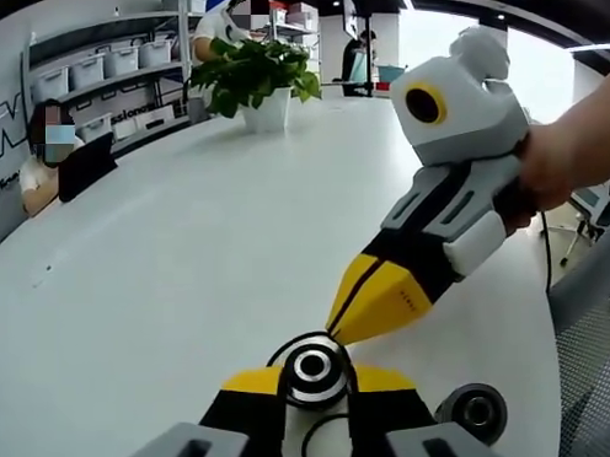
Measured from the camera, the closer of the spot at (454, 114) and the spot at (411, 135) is the spot at (454, 114).
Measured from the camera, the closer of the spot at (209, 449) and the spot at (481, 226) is the spot at (209, 449).
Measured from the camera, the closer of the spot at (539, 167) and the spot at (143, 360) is the spot at (539, 167).
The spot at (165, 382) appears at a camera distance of 13.5 cm.
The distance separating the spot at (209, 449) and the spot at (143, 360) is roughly 14.7 cm.
